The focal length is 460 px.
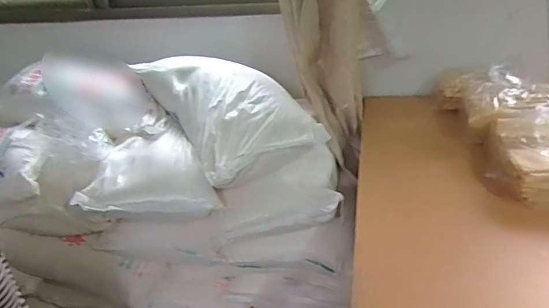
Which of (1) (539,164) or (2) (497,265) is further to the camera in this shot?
(1) (539,164)

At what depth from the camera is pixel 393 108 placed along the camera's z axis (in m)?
1.677

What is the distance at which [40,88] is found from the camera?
150.3cm

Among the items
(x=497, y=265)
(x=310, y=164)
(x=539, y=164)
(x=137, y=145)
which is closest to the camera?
(x=497, y=265)

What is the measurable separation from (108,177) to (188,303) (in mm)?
495

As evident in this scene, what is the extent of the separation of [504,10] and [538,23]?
11.7 centimetres

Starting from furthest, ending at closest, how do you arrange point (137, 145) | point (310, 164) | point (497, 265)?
point (137, 145)
point (310, 164)
point (497, 265)

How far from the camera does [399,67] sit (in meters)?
1.659

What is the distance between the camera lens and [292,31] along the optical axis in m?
1.475

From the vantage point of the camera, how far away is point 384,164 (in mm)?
1399

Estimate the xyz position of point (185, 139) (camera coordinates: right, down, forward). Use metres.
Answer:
(-0.296, -0.049, 1.527)

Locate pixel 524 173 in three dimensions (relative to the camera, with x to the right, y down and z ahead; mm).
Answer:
(605, 47, 1115)

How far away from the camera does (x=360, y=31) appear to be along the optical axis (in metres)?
1.575

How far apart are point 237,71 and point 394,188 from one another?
0.663m

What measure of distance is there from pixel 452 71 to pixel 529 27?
10.71 inches

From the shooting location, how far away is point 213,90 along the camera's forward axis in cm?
157.3

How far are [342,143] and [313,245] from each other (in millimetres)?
398

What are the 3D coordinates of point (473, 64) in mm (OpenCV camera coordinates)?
(706, -317, 1633)

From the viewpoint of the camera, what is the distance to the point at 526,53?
1.565m

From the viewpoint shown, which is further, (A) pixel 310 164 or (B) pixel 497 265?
(A) pixel 310 164

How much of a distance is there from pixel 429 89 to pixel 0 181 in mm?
1537

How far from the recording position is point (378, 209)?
4.020 ft

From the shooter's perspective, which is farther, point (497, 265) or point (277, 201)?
point (277, 201)
